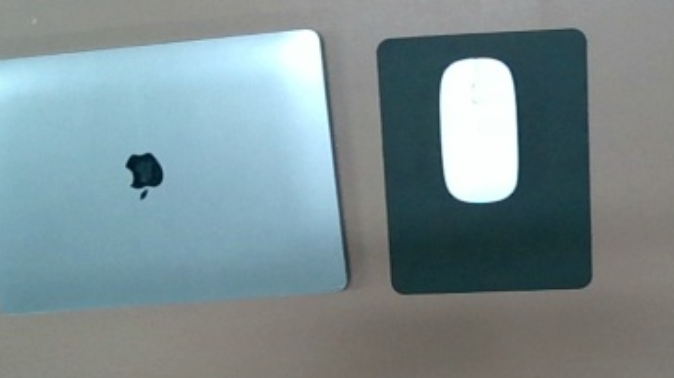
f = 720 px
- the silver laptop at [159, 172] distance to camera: 22.6 in
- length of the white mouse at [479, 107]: 4.5 in
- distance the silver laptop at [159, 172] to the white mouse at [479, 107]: 10.3 in
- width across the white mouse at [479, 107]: 2.3 in
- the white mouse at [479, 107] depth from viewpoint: 22.2 in
